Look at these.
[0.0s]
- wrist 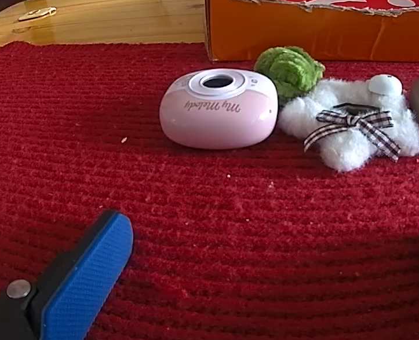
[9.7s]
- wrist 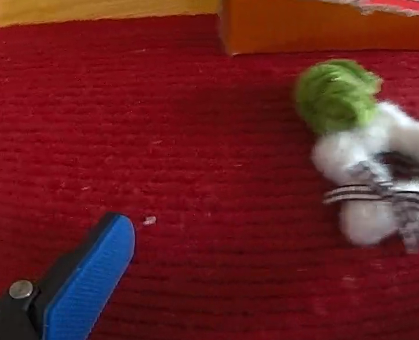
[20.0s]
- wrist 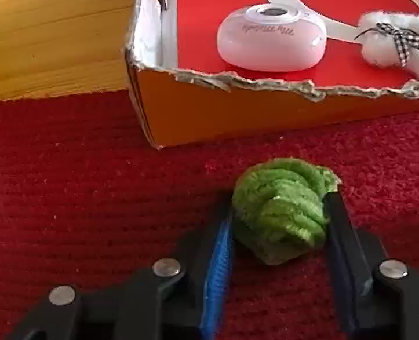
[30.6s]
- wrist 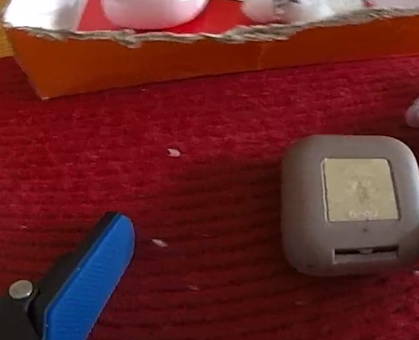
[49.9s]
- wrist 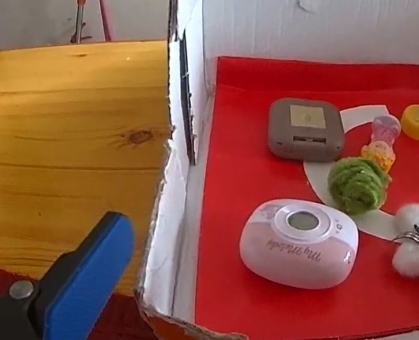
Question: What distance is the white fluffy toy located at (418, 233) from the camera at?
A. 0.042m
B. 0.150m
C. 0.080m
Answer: B.

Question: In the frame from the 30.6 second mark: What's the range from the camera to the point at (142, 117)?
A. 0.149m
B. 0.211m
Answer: A.

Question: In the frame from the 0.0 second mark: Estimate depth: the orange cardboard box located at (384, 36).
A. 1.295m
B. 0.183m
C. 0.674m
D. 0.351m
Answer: B.

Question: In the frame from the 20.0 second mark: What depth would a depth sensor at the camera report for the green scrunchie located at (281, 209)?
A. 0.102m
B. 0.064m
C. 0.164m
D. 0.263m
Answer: A.

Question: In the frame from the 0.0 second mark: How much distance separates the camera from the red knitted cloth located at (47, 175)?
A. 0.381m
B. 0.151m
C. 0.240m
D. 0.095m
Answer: B.

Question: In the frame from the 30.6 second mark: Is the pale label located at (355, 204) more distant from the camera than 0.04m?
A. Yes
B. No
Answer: A.

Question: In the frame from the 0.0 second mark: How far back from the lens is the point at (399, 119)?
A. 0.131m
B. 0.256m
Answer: A.

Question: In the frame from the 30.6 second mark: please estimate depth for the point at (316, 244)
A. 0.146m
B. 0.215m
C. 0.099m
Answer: C.

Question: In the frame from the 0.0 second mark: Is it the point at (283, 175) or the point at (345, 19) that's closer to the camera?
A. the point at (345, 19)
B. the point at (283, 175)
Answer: B.

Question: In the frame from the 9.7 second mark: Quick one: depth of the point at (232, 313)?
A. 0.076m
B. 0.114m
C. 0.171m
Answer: B.

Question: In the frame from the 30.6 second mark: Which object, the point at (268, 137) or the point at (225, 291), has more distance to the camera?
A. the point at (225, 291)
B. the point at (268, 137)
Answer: B.

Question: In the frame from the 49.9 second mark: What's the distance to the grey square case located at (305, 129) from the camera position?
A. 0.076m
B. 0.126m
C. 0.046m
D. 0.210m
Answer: D.

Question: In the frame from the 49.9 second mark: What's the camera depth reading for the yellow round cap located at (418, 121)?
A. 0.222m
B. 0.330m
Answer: A.

